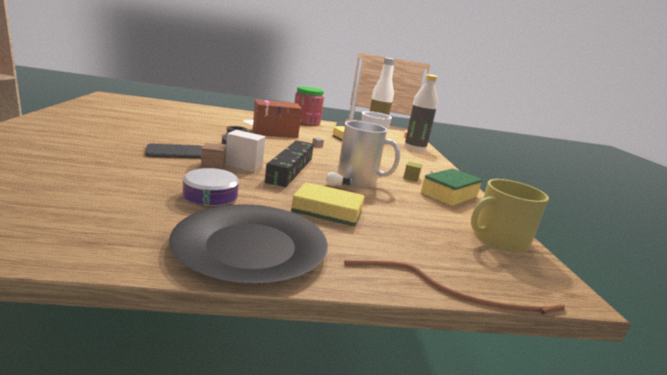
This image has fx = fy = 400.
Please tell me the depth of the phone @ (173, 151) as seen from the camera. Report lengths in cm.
About 79.1 cm.
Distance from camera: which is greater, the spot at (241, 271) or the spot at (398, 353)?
The spot at (398, 353).
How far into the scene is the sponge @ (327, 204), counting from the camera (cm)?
About 61.4 cm.
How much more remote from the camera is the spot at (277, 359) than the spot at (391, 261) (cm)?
About 67.2 cm.
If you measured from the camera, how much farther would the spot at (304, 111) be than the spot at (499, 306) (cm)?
About 71.7 cm.
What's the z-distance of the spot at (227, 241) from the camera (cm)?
About 51.3 cm.
